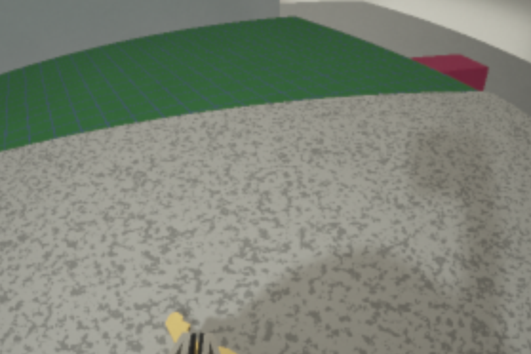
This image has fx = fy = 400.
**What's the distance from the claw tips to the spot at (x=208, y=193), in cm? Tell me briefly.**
Distance from the fingertips to the spot at (x=208, y=193): 9.2 cm.

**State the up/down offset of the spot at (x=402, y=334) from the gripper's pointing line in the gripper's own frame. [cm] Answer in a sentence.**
To line the gripper up with the spot at (x=402, y=334) in its own frame, it must move 0.5 cm down.

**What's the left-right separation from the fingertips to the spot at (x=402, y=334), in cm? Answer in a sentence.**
The arm's lateral step to align the jaws with the spot at (x=402, y=334) is 7.4 cm to the right.

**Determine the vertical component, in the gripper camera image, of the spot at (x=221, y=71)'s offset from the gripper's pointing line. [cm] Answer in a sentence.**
In the gripper frame, the spot at (x=221, y=71)'s up/down displacement from the approach line is 10.0 cm up.

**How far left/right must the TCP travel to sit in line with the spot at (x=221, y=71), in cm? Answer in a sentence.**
The lateral offset of the spot at (x=221, y=71) from the gripper fingertips is 0.2 cm to the right.

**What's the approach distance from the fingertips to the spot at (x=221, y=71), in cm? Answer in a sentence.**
The along-axis distance from the fingertips to the spot at (x=221, y=71) works out to 26.7 cm.

